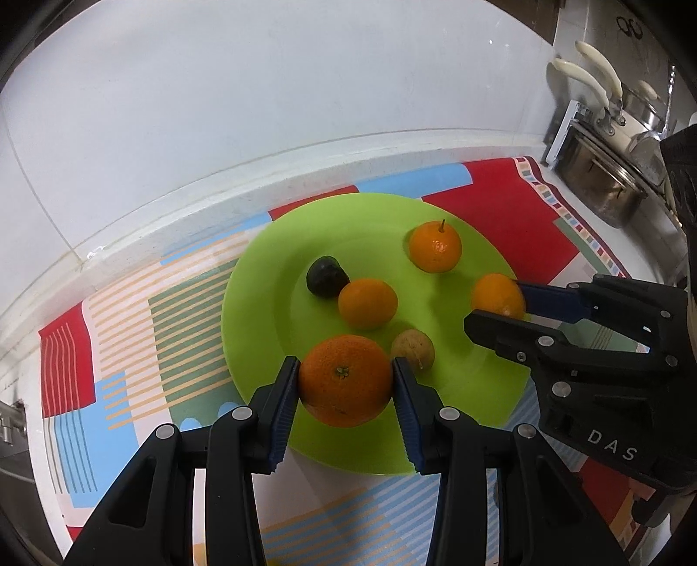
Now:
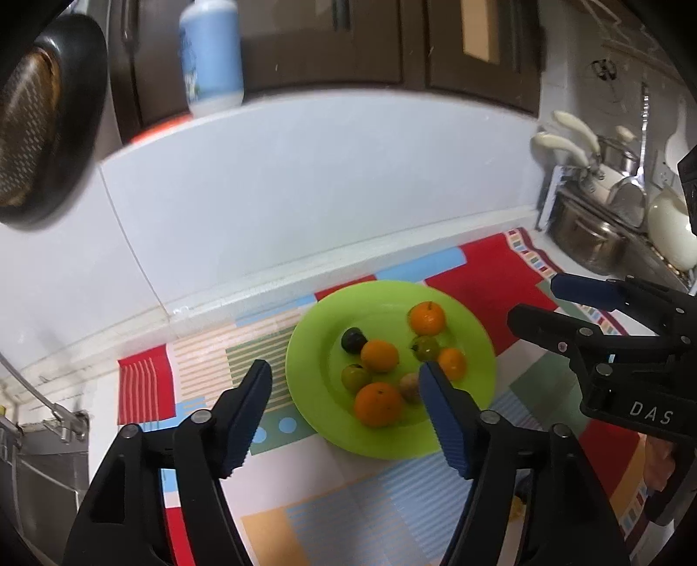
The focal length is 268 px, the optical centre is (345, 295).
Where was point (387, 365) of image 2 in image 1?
[379, 317]
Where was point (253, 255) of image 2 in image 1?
[181, 161]
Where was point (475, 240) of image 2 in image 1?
[481, 160]
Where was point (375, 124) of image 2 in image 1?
out of view
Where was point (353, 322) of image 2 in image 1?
[326, 249]
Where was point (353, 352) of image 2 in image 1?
[325, 295]
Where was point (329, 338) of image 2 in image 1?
[289, 274]
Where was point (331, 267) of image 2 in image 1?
[293, 173]
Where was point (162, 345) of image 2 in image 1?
[79, 303]
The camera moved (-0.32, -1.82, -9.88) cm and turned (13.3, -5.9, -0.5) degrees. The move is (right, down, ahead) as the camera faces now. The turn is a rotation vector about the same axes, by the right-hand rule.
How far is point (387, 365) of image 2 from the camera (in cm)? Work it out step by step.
In image 1: (379, 317)
Lens distortion: small
Without the rotation = (379, 317) rotated by (-13.3, 5.9, 0.5) degrees = (410, 384)
Disparity in x = 410 − 387 = 23 px
Pixels from centre = 410 − 345 = 65 px
Depth = (focal length × move right − pixels from centre × move ahead) / disparity = (268 × (-0.32) − 65 × (-9.88)) / 23 = (-85.76 − (-642.2)) / 23 = 556.44 / 23 = 24.2 cm
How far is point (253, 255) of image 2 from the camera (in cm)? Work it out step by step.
In image 1: (181, 161)
Lens distortion: too large to triangulate
Estimated depth ≈ 28.6 cm
